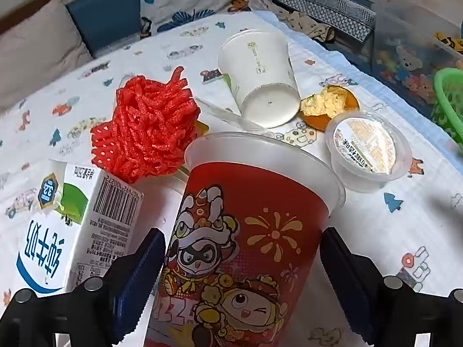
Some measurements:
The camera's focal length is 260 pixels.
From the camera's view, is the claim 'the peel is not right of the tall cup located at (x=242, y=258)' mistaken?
yes
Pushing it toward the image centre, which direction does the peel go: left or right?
left
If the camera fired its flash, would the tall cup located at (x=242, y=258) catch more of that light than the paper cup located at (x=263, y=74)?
yes
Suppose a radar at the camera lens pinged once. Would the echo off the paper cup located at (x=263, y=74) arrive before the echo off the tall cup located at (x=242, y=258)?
no
